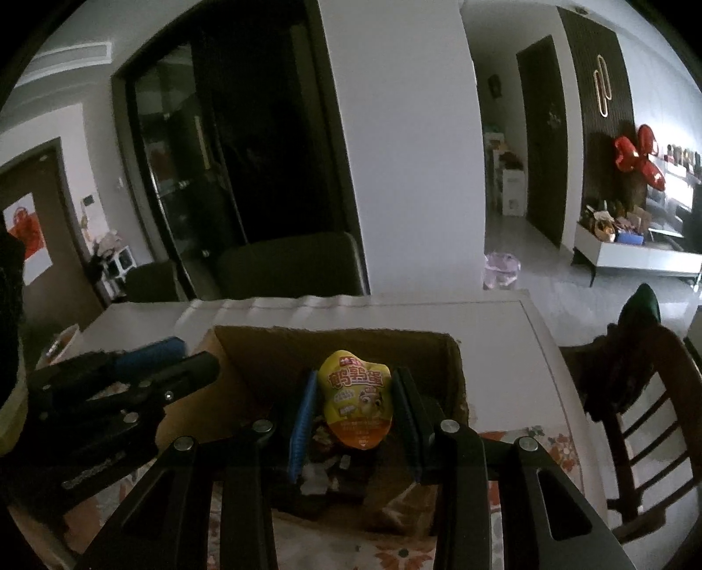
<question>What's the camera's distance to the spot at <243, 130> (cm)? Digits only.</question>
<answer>115</answer>
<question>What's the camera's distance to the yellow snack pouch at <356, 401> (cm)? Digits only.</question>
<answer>11</answer>
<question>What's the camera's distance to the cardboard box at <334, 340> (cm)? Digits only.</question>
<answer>22</answer>
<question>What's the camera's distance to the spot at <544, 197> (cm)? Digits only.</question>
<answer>215</answer>
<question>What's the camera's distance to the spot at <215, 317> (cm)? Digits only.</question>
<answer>56</answer>
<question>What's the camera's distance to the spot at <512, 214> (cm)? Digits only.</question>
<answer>278</answer>
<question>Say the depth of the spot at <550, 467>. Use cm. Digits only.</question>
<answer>5</answer>
